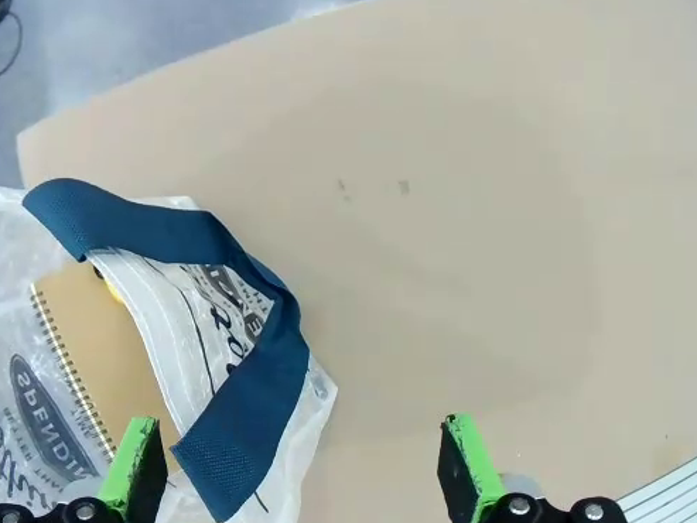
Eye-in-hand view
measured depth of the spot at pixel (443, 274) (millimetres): 476
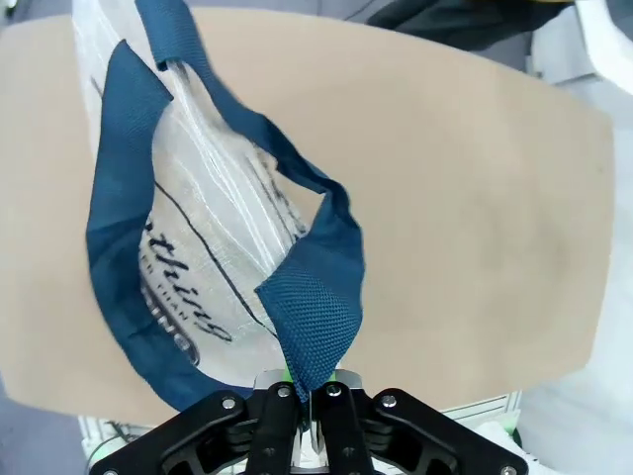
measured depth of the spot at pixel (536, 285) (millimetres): 557
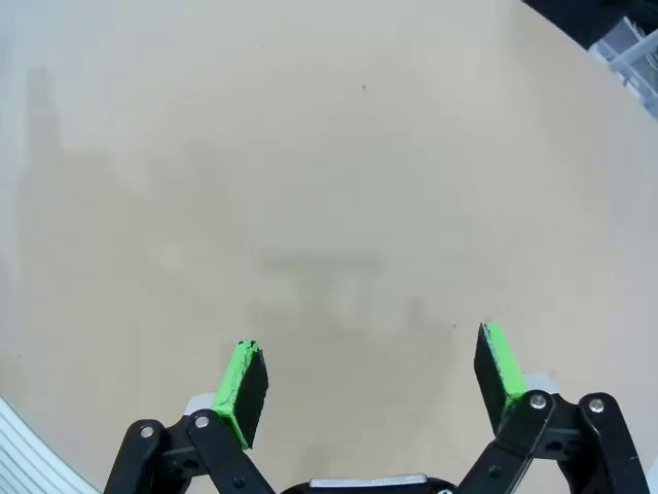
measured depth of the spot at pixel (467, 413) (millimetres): 251
